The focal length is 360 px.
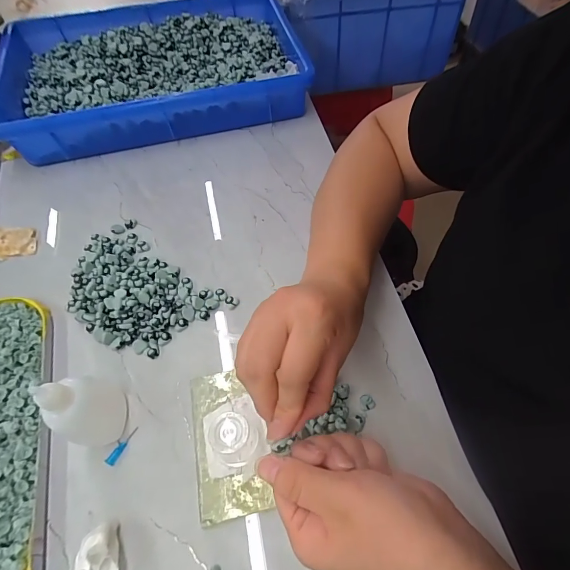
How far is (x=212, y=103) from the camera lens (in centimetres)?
44.0

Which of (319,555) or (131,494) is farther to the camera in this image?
(131,494)

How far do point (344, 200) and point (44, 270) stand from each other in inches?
11.98

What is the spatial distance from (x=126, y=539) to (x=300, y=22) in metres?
0.978

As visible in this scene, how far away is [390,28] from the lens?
87.8 centimetres

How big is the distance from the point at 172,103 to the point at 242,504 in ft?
1.345

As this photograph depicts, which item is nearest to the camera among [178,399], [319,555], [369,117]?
[319,555]

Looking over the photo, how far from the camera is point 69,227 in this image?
414 mm

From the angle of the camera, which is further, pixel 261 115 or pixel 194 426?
pixel 261 115

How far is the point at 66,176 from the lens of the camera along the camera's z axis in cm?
46.5

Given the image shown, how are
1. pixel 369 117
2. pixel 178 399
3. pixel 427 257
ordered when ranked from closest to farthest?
1. pixel 178 399
2. pixel 369 117
3. pixel 427 257

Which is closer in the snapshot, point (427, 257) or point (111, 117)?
point (111, 117)

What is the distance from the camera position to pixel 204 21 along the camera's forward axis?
537 mm

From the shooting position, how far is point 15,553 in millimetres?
261

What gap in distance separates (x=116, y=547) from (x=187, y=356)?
138 millimetres

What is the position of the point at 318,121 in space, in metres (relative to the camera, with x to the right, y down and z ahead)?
(0.047, -0.215, 0.472)

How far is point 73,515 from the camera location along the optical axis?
27.8cm

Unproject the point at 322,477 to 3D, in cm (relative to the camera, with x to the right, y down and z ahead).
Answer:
(2.2, 10.5, 19.9)

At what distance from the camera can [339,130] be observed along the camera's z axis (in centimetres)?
111.4

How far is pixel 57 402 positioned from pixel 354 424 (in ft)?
0.674

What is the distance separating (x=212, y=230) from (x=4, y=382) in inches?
8.60

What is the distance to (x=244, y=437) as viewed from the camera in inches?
9.98

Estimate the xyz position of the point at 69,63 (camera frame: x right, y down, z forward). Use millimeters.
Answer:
(-281, -293, 507)
